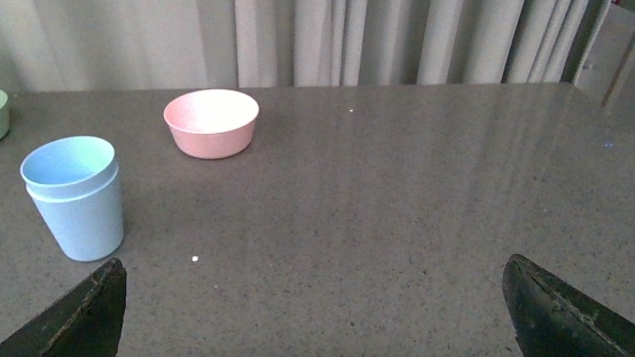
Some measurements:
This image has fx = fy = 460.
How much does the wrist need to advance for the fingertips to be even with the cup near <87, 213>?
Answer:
9.4 in
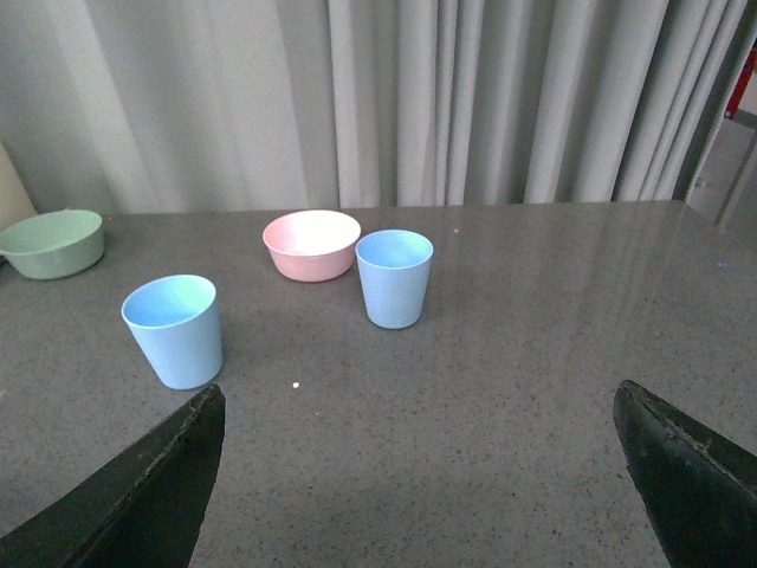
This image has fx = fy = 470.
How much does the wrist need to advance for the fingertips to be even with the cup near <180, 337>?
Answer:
9.3 in
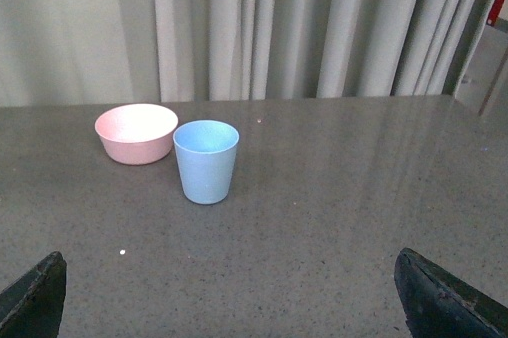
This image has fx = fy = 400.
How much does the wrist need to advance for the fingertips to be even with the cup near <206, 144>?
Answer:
14.9 in
